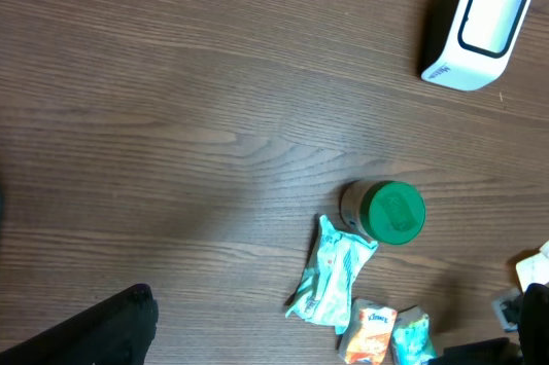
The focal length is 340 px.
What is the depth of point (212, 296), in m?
0.37
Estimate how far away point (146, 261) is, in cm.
35.4
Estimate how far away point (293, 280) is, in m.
0.40
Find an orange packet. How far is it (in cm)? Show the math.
Pixel: (365, 340)
Opposite edges: (347, 328), (388, 342)
Size in pixels = √((388 − 347)² + (342 − 328)²) = 43 px
Real size ≈ 5.3 cm
Distance = focal length × real size ÷ size in pixels = 340 × 5.3 ÷ 43 = 41.9 cm
